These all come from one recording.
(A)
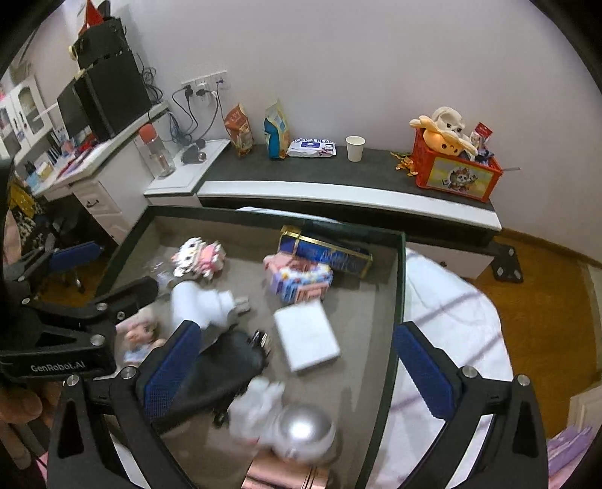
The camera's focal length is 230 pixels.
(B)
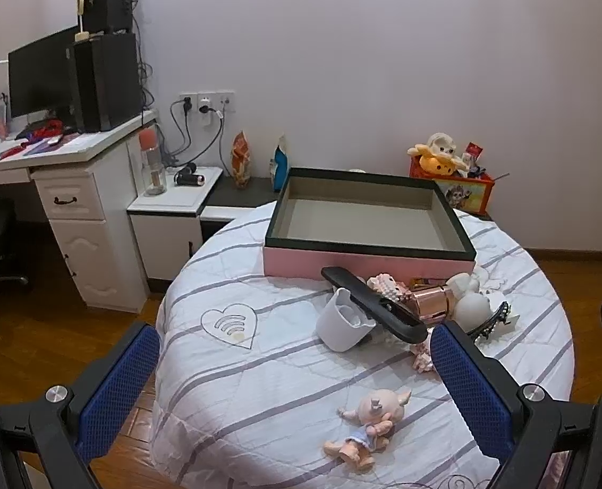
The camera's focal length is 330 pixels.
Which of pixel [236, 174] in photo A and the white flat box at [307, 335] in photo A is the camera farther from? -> pixel [236, 174] in photo A
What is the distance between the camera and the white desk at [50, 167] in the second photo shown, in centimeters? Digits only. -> 87.3
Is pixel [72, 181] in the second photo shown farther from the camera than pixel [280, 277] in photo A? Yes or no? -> yes
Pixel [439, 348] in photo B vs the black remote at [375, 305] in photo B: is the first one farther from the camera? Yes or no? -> no
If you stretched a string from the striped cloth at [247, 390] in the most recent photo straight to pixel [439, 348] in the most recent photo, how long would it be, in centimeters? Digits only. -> 24.1
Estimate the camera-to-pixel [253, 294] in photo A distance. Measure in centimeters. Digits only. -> 21.9
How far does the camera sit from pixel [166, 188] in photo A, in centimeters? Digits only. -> 84.4
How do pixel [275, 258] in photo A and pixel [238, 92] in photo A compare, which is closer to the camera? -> pixel [275, 258] in photo A
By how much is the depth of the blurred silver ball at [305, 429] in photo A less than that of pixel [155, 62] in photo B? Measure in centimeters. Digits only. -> 105.8
